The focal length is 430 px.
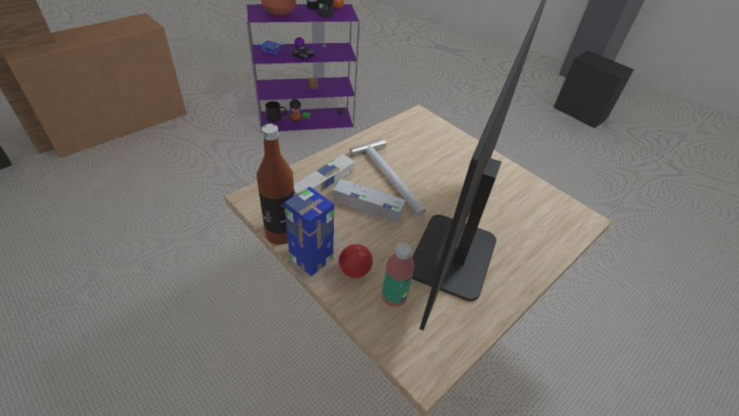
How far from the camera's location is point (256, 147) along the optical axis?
2.408 meters

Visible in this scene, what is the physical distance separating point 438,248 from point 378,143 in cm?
40.4

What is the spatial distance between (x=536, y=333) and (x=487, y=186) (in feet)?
3.697

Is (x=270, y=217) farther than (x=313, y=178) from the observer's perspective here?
No

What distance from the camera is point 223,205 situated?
2.078m

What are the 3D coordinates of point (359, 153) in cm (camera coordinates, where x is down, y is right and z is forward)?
(-15.9, -3.0, 125.2)

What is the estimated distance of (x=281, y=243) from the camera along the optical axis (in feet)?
3.306

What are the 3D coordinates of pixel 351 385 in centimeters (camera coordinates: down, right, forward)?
(62.4, -6.2, 151.2)

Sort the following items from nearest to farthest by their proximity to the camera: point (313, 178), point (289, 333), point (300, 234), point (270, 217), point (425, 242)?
point (300, 234) < point (270, 217) < point (425, 242) < point (313, 178) < point (289, 333)

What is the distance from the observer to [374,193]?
1.101 m

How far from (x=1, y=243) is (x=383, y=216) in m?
1.763

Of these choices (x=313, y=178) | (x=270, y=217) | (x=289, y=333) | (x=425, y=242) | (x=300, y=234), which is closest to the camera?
(x=300, y=234)

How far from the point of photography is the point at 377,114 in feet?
8.954

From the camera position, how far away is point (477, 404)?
149.7 centimetres

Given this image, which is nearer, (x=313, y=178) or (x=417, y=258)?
(x=417, y=258)

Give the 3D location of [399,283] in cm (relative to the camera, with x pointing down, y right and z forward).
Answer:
(15.0, 6.0, 85.5)

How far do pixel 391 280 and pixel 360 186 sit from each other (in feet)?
1.089

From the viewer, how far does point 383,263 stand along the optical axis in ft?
3.262

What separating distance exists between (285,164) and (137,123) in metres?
1.924

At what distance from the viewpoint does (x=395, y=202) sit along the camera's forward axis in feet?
3.553

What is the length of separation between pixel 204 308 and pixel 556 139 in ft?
7.289

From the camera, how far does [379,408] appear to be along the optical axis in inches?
57.62

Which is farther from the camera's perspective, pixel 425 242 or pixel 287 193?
pixel 425 242
